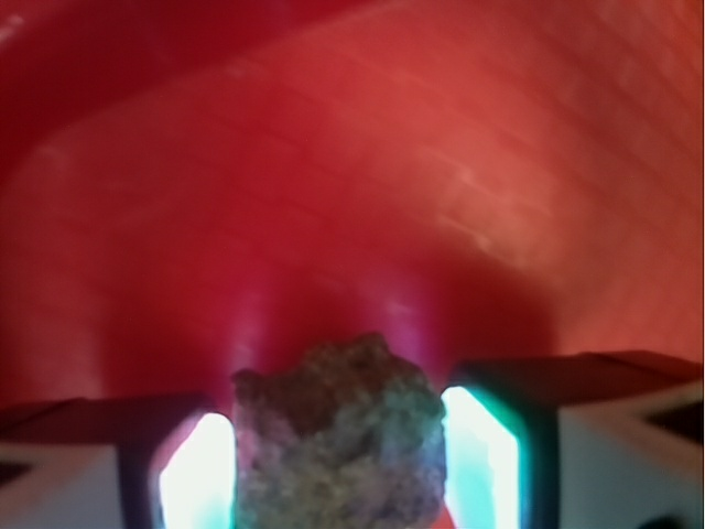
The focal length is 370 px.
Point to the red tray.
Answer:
(332, 165)

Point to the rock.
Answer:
[339, 435]

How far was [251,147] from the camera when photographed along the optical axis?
71 mm
